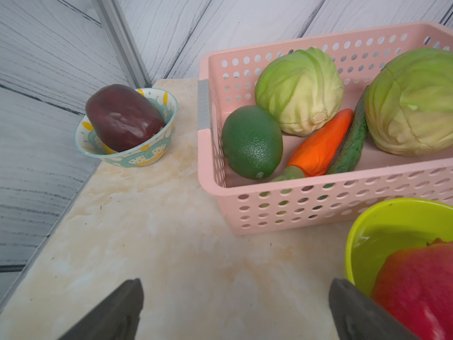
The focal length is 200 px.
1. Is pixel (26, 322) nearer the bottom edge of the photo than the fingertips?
yes
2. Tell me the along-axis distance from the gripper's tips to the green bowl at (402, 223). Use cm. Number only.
5.1
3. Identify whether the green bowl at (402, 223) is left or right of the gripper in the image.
right
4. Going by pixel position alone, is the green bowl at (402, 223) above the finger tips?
yes
